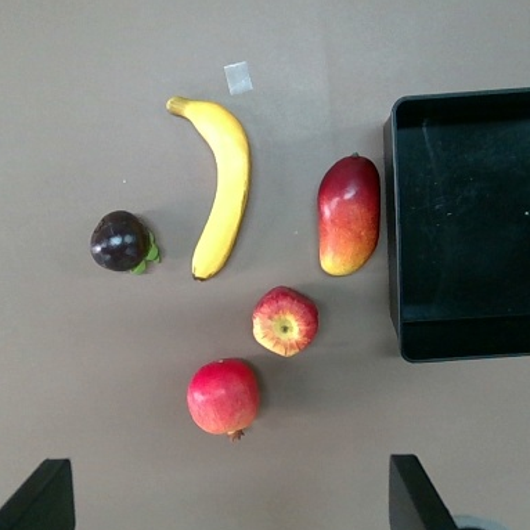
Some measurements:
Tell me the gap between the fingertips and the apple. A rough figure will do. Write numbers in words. Thirty-eight centimetres.
